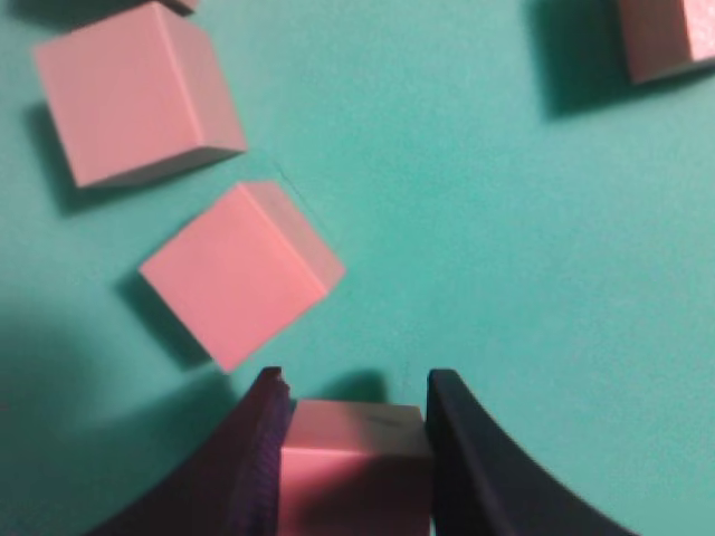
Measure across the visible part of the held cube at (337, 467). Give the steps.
Physical span ≈ 2.7 cm
Edges: (280, 467), (431, 467)
Span in pixels = 431 − 280 = 151 px
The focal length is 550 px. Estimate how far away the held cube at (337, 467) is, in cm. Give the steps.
Distance from the camera = focal length × physical span / span in pixels = 550 × 2.7 / 151 = 9.8 cm
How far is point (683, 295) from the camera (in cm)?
13.6
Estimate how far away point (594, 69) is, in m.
0.130
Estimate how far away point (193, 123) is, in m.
0.111
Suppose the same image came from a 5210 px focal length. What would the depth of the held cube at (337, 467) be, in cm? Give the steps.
Distance from the camera = focal length × physical span / span in pixels = 5210 × 2.7 / 151 = 93.2 cm
